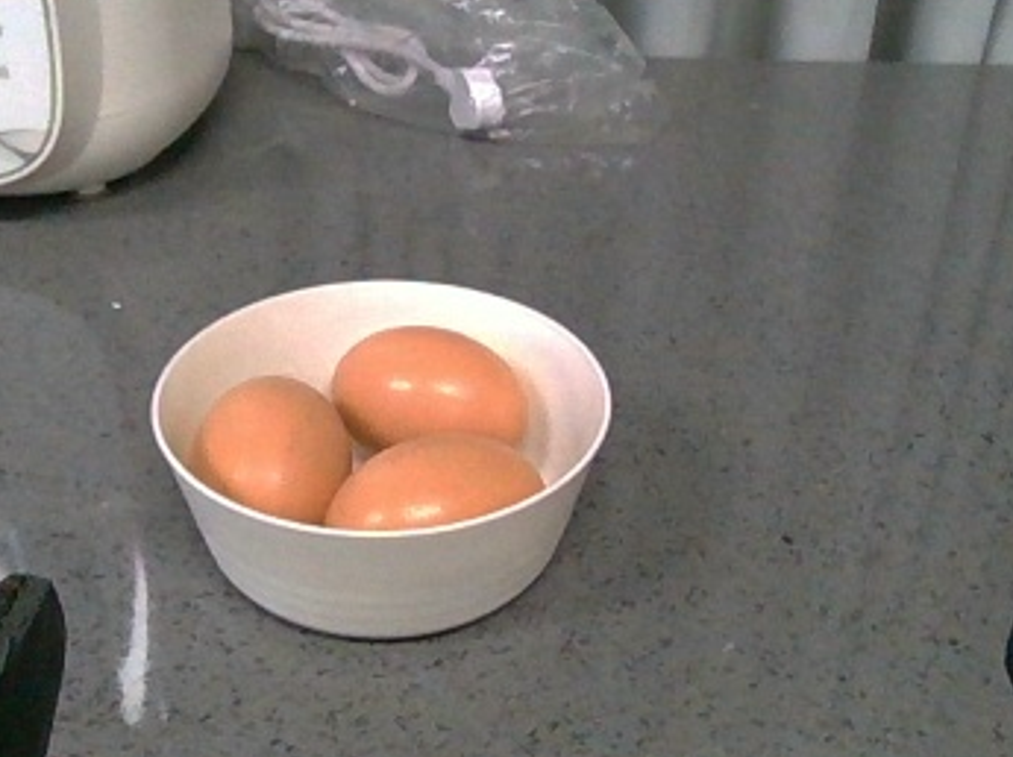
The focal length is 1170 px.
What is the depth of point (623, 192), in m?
0.541
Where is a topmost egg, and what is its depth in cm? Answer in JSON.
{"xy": [406, 382], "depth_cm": 32.8}
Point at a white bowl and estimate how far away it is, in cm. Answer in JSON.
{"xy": [321, 579], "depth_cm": 27.3}
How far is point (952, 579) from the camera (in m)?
0.313
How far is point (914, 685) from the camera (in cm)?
28.1
